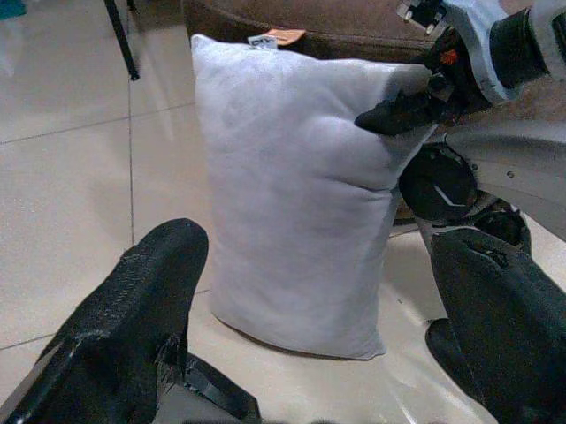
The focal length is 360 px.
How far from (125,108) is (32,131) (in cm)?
22.5

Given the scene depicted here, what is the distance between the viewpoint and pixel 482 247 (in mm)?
82

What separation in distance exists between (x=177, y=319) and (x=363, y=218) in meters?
0.326

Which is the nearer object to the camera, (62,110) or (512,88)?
(512,88)

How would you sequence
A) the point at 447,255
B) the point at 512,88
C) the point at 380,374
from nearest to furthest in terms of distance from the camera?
the point at 447,255 → the point at 512,88 → the point at 380,374

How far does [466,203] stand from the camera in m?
0.349

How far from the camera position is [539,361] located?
6.4cm

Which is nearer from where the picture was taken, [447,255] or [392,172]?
[447,255]

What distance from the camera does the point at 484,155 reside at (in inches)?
12.91

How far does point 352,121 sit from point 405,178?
3.76 inches

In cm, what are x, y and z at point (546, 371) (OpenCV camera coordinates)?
(4.6, 2.8, 6.4)

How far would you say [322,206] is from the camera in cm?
37.7

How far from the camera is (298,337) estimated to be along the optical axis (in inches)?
19.79

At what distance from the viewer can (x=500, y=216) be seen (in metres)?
0.364

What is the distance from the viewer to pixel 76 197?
2.443 ft

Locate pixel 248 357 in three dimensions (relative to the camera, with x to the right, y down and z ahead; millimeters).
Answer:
(-59, 218, 540)

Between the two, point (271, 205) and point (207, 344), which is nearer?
point (271, 205)

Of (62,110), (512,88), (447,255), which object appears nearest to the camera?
(447,255)

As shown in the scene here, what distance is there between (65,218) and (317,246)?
1.844 ft

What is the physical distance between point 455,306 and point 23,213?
0.855m

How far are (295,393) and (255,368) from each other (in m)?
0.068

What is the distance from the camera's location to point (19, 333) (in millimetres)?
570

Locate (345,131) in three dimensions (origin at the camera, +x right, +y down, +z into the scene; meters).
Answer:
(0.055, -0.077, 0.343)
